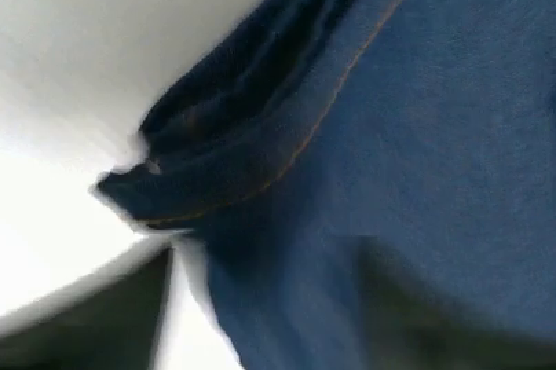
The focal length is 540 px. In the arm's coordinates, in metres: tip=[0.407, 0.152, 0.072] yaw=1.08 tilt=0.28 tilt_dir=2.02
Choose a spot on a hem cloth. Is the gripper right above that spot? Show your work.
Hem cloth: at (442, 98)
Spot straight below the gripper: (245, 163)
Error right in the picture: about 0.069 m
Error up in the picture: about 0.014 m
Picture right, in the arm's axes = (cos(yaw), sin(yaw)) = (cos(1.08), sin(1.08)) = (0.471, 0.882)
Picture up, in the arm's axes = (-sin(yaw), cos(yaw)) = (-0.882, 0.471)
Move = error right * picture right + error up * picture up = 0.069 * (0.471, 0.882) + 0.014 * (-0.882, 0.471) = (0.020, 0.067) m
Goal = tip + move = (0.407, 0.152) + (0.020, 0.067) = (0.427, 0.219) m
Distance to move = sqrt(0.020^2 + 0.067^2) = 0.070 m
Lined up (within 0.02 m)? 0.070 >= 0.02, so no
